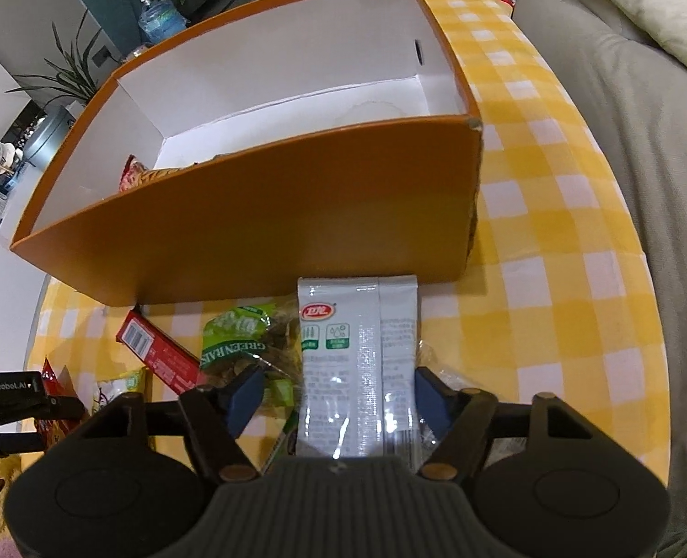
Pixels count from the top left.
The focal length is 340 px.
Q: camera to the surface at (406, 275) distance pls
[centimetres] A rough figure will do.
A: 18 centimetres
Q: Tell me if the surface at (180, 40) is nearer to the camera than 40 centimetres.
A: yes
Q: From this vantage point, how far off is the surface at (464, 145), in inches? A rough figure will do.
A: 4 inches
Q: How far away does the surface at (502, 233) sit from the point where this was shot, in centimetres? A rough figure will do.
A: 20 centimetres
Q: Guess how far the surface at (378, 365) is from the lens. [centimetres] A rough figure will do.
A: 16 centimetres
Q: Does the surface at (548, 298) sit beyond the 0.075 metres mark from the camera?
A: yes
